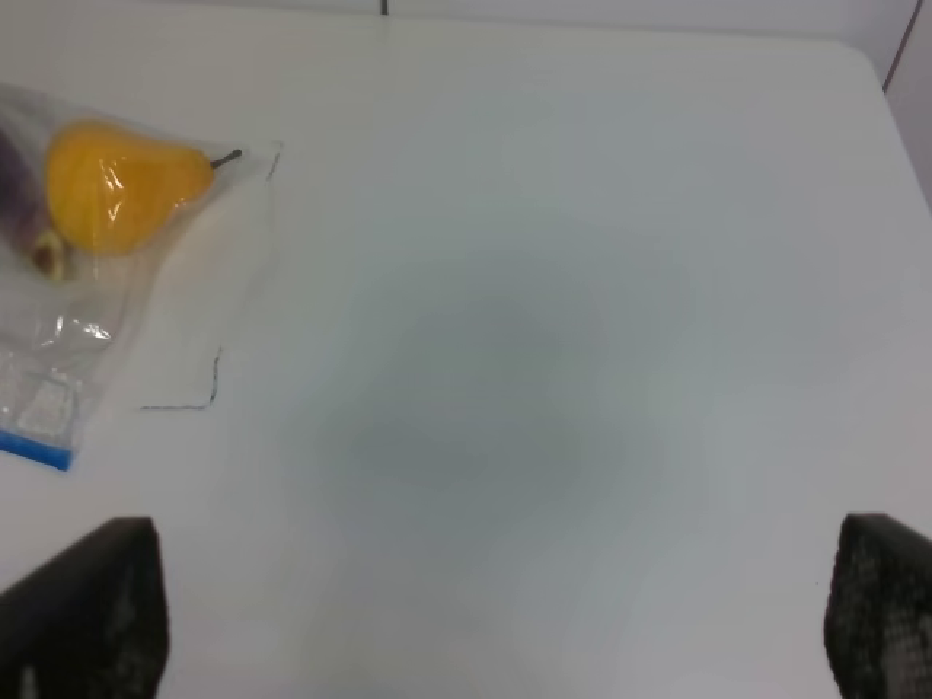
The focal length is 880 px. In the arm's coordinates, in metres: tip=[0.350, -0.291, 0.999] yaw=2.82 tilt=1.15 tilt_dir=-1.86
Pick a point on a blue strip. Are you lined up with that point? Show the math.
Blue strip: at (56, 457)
Spot straight below the gripper: below the picture
Gap right in the picture ≈ -0.212 m
Gap up in the picture ≈ 0.208 m
Picture right, in the arm's axes = (cos(yaw), sin(yaw)) = (cos(2.82), sin(2.82)) = (-0.949, 0.316)
Picture up, in the arm's axes = (-sin(yaw), cos(yaw)) = (-0.316, -0.949)
Move = gap right · picture right + gap up · picture up = -0.212 · (-0.949, 0.316) + 0.208 · (-0.316, -0.949) = (0.135, -0.264) m
Target = tip + move = (0.350, -0.291) + (0.135, -0.264) = (0.485, -0.555) m
Length of the move = √(0.135² + (-0.264)²) = 0.297 m
Lined up (within 0.02 m)? 0.297 ≥ 0.02, so no
